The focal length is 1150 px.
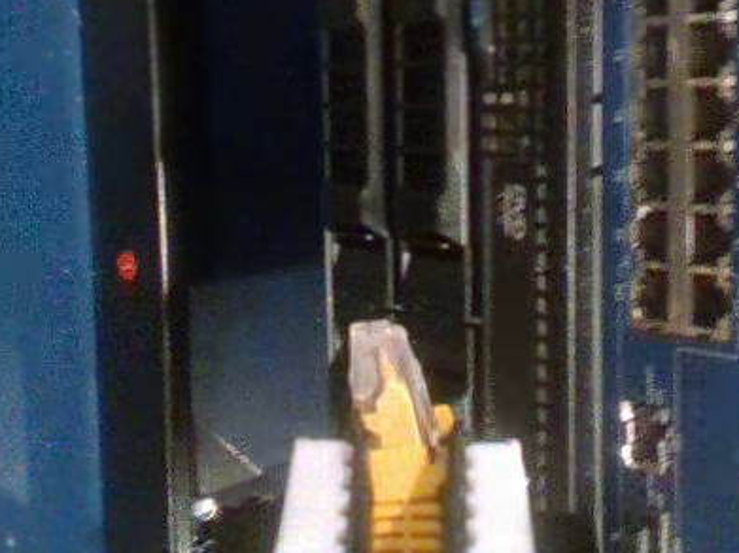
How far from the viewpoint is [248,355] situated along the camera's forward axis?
18.67 inches

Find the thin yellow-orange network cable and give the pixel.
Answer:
(399, 495)

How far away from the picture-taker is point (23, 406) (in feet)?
1.40

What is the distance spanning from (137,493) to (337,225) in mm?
166

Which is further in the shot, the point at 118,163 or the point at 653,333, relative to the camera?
the point at 118,163

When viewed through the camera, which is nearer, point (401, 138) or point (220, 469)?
point (401, 138)

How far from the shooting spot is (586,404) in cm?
28.5

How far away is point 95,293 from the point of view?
0.44 meters

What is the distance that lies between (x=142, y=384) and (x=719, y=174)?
24.4cm

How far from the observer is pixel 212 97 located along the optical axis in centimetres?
42.1

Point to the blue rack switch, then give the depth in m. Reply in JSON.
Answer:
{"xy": [707, 146], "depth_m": 0.258}

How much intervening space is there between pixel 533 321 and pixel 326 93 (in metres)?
0.09

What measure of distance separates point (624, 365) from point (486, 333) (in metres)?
0.04

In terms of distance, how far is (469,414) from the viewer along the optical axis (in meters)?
0.30

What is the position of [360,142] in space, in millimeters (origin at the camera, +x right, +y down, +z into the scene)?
(-3, -37, 316)

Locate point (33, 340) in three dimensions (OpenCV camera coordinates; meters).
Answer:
(-0.121, 0.023, 0.424)

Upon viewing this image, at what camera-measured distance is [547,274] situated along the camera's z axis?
0.919ft

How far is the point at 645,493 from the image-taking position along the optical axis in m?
0.28

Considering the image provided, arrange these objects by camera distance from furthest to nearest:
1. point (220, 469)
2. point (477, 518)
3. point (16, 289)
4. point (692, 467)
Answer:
point (220, 469) > point (16, 289) > point (692, 467) > point (477, 518)
